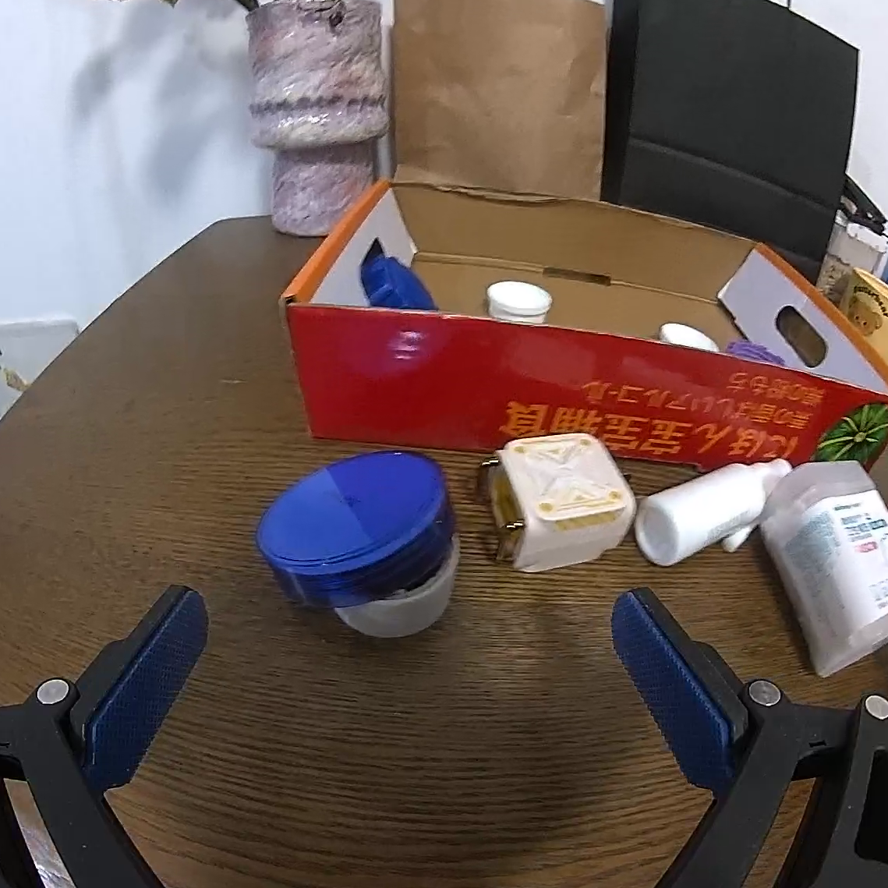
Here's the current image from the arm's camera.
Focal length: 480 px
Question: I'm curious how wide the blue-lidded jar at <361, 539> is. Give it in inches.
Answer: 2.3 inches

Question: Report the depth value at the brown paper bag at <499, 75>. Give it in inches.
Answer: 13.1 inches

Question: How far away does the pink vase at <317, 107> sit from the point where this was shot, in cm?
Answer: 32.5 centimeters

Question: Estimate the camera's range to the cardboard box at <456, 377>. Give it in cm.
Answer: 18.2 centimeters

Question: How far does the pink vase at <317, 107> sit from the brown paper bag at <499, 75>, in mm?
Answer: 167 millimeters

